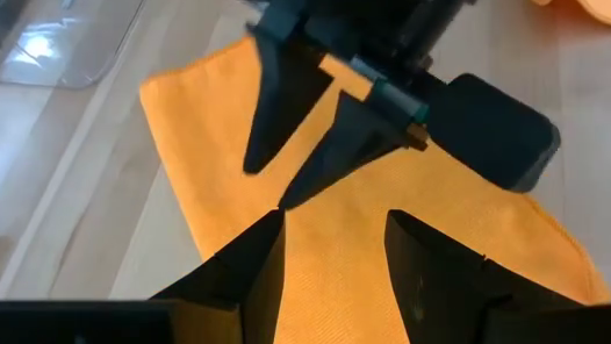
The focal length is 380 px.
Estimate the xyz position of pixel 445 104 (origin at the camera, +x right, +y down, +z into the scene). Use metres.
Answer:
(0.051, -0.025, 0.138)

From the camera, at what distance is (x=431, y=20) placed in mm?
166

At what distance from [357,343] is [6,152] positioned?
0.336 metres

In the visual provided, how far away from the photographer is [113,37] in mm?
364

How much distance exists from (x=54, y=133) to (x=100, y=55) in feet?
0.287

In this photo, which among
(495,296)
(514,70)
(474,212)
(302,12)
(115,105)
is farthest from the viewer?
(115,105)

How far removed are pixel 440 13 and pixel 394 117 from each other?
5.1 cm

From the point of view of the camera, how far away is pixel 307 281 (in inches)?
9.40

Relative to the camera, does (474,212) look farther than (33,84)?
No

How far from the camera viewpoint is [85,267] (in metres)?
0.269

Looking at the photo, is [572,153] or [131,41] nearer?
[572,153]

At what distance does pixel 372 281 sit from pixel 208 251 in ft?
0.366

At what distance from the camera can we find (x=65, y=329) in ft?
0.114

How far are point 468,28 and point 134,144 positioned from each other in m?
0.287

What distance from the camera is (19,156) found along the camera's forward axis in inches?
12.72

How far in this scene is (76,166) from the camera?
308 millimetres

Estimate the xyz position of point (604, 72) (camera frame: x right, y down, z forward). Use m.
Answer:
(0.211, -0.070, 0.264)

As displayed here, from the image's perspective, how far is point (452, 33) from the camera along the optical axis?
300 mm

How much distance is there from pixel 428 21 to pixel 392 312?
0.526 ft

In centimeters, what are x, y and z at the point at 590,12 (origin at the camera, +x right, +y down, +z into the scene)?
(20.4, -11.4, 26.7)

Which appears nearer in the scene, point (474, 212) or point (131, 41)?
point (474, 212)

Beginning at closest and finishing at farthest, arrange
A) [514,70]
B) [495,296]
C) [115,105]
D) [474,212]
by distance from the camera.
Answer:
[495,296] < [474,212] < [514,70] < [115,105]

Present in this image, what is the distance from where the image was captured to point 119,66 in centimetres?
34.7
